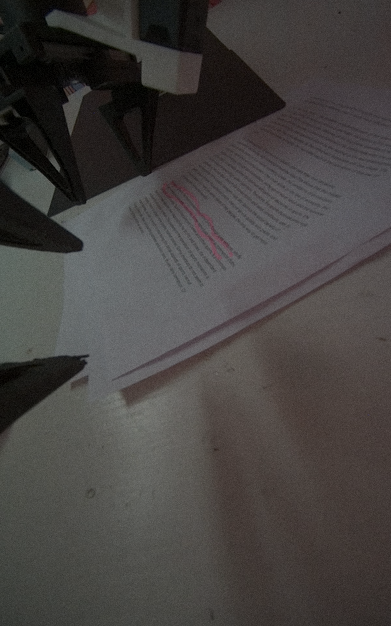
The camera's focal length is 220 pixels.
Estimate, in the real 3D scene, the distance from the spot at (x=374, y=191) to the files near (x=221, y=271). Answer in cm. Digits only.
11.2
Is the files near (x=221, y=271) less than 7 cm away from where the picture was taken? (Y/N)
N
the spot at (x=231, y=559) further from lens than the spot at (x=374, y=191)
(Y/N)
N
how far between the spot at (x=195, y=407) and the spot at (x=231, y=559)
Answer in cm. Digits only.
5.9
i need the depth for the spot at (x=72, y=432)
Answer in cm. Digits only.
14.2
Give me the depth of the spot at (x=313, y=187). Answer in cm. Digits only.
17.0
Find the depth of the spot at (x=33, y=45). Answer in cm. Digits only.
13.7
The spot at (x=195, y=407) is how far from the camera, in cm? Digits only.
12.4
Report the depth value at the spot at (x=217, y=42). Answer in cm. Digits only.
40.8
